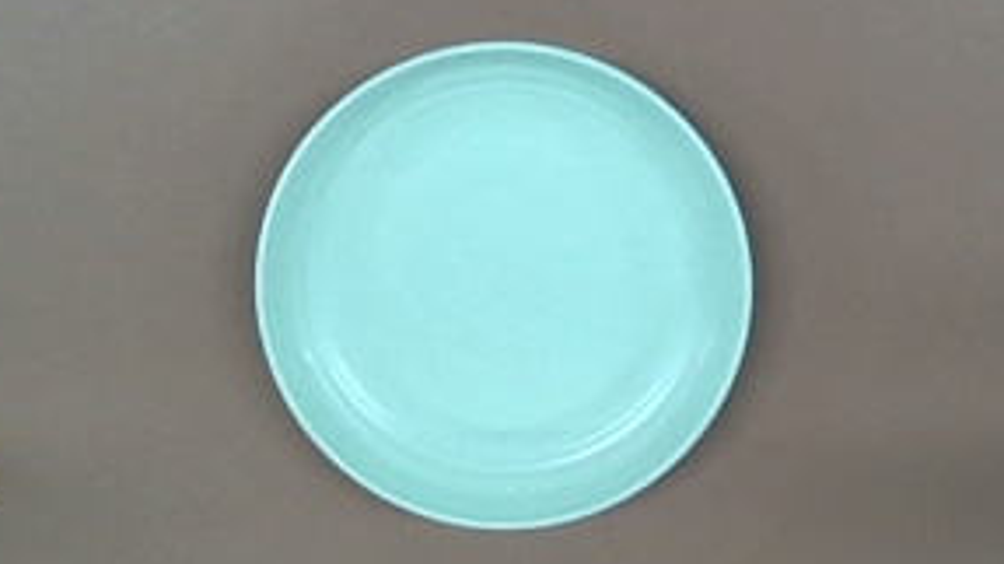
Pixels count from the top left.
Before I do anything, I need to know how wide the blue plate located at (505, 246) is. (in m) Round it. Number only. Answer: 0.20
